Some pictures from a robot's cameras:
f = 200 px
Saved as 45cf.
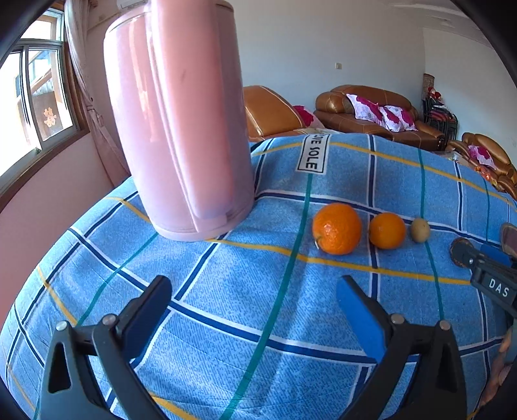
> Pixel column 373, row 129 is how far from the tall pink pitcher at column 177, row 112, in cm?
209.2 centimeters
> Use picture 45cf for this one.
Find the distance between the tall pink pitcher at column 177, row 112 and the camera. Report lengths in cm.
7.3 centimeters
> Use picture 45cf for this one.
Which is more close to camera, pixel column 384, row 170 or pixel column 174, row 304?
Pixel column 174, row 304
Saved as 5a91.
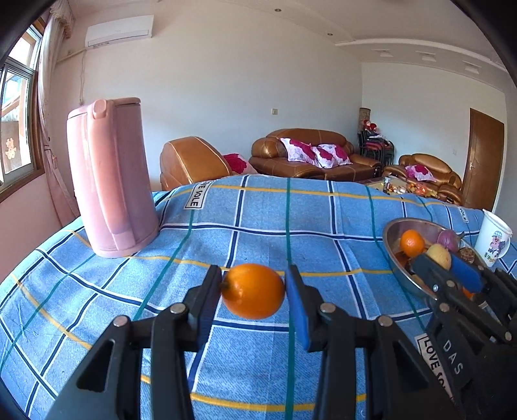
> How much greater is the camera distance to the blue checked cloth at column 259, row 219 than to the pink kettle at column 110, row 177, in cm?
15.5 centimeters
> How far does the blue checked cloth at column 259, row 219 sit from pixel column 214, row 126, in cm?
229.3 centimeters
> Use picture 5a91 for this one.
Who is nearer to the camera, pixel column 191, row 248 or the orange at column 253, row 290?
The orange at column 253, row 290
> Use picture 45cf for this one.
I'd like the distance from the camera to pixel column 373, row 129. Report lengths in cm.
153.9 centimeters
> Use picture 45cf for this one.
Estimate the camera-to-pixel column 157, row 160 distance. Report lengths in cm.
13.8 centimeters
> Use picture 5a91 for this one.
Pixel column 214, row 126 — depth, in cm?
223.3 centimeters
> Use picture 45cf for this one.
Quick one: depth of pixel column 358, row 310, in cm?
7.7 centimeters
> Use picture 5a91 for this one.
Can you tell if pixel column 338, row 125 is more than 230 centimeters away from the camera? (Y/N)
Y
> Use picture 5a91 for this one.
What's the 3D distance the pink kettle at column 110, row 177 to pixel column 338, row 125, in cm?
401.7 centimeters
